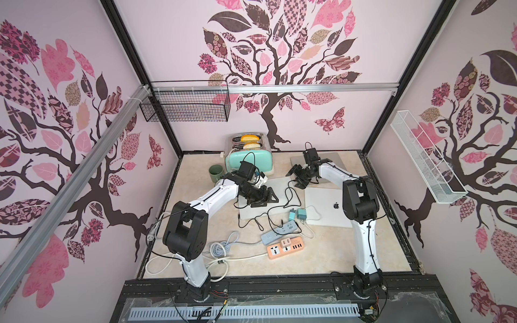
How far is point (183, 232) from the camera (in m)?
0.496
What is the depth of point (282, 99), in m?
1.013
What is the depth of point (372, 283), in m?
0.645
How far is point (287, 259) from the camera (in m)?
0.829
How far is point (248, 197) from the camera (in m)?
0.773
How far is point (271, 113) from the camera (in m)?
1.079
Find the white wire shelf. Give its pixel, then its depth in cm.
(417, 148), 85.7 cm
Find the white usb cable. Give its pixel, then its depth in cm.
(320, 217), 92.5 cm
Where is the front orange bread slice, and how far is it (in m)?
(247, 146), 0.996 m
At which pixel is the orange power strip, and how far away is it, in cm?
(274, 251), 82.5 cm
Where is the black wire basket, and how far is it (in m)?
(208, 99), 0.952 m
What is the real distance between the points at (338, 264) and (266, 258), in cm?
30.7
